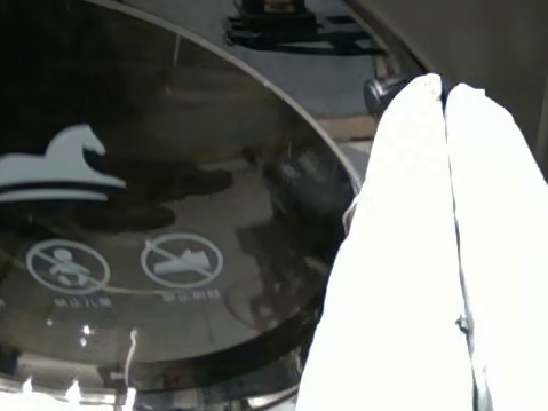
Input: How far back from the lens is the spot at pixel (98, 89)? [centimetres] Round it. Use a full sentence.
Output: The spot at pixel (98, 89) has a depth from the camera of 42 cm.
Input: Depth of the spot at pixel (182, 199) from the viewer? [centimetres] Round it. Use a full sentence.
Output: The estimated depth of the spot at pixel (182, 199) from the camera is 47 cm.
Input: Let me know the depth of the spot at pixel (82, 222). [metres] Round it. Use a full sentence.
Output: The z-distance from the camera to the spot at pixel (82, 222) is 0.49 m.
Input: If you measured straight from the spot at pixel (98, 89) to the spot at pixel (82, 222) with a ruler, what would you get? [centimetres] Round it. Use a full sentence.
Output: A string stretched from the spot at pixel (98, 89) to the spot at pixel (82, 222) would measure 11 cm.
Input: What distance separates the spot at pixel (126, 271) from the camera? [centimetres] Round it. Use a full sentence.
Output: The spot at pixel (126, 271) sits 52 cm from the camera.
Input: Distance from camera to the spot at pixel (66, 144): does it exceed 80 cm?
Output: no
